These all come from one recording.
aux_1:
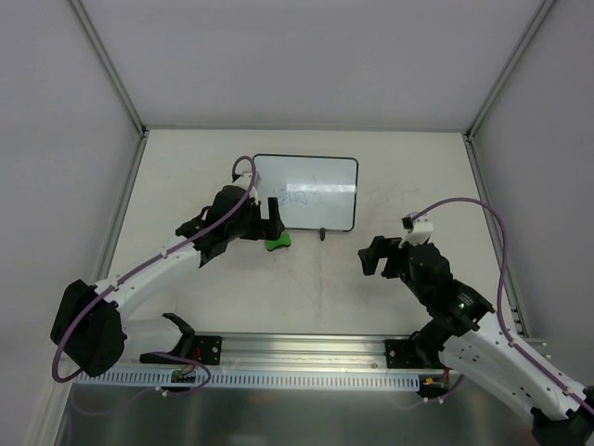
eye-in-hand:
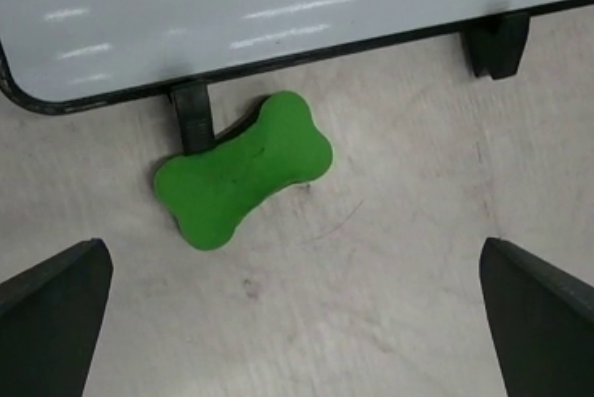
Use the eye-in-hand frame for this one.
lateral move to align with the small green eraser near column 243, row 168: 2.2 cm left
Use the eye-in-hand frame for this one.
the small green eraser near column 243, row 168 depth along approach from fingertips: 8.5 cm
